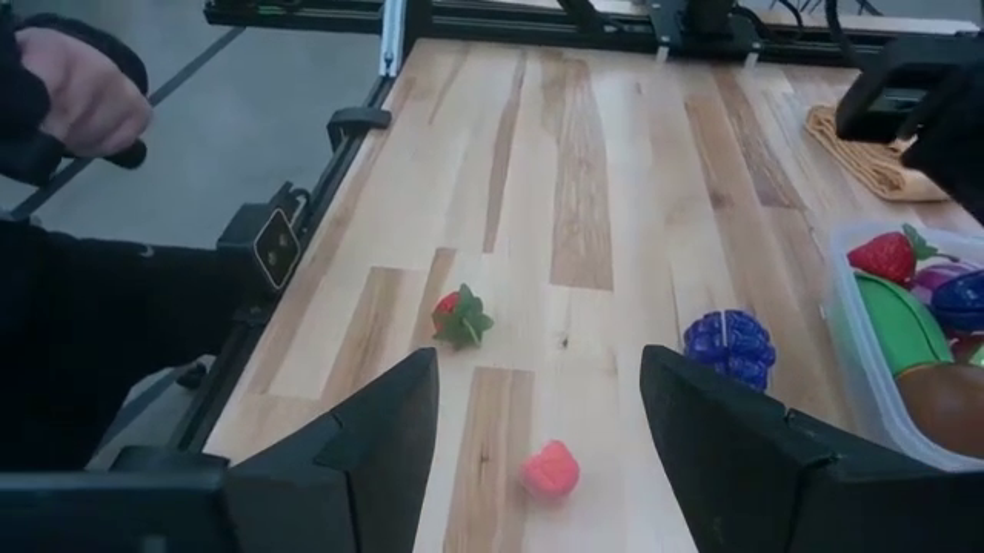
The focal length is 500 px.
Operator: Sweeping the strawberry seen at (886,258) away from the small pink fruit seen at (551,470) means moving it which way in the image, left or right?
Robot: right
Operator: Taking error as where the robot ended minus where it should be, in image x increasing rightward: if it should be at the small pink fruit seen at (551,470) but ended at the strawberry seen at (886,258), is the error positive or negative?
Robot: positive
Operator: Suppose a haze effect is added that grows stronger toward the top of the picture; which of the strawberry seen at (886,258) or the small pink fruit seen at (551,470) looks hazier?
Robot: the strawberry
